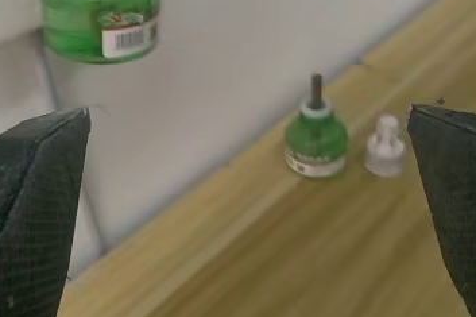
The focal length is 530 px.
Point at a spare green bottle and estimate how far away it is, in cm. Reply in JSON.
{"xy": [316, 142], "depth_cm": 36.9}
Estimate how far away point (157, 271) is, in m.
0.323
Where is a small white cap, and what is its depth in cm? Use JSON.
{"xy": [387, 147], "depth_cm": 36.7}
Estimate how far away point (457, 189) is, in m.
0.084
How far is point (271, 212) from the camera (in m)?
0.350
